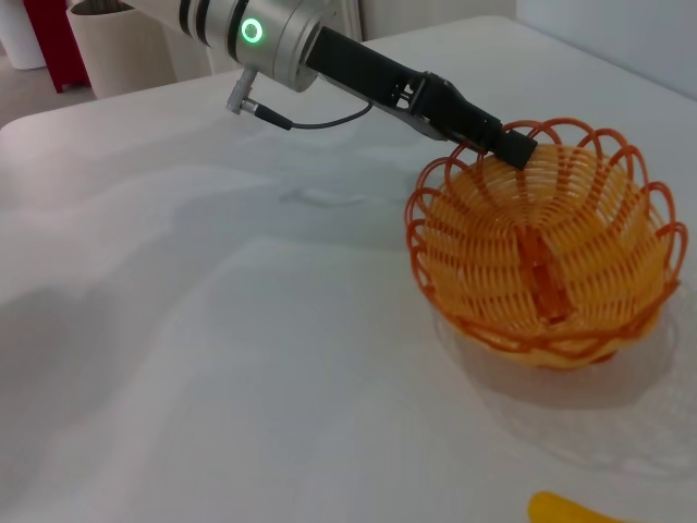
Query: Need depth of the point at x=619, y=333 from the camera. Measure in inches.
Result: Approx. 11.8 in.
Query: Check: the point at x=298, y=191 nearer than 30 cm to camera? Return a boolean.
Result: False
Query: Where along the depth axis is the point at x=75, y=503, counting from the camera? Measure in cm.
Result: Approx. 29.4 cm.
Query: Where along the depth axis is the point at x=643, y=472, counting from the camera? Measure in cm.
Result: Approx. 27.4 cm.
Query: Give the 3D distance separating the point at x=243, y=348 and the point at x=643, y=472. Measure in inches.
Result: Approx. 8.1 in.
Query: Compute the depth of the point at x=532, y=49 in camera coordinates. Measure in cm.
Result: Approx. 70.7 cm.
